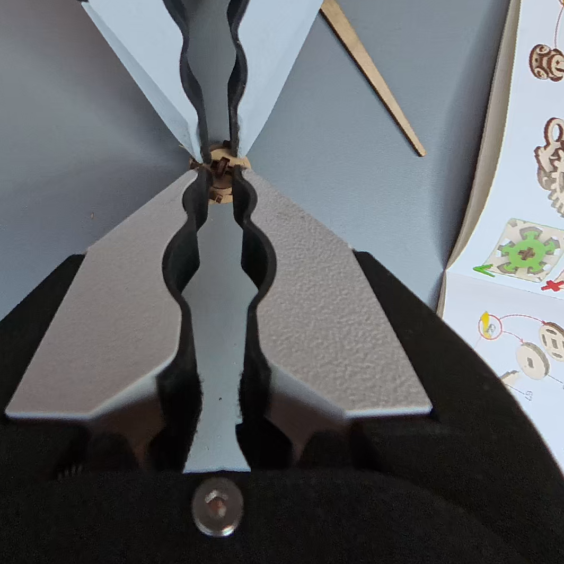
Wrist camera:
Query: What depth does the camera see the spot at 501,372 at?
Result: 19.8 cm
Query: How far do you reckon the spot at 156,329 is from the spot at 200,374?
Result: 11.0 cm
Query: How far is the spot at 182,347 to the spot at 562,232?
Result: 16.4 cm
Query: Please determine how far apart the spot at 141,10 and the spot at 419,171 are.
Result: 12.7 cm
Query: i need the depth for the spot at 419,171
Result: 18.1 cm
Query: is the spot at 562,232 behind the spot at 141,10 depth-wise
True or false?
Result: true
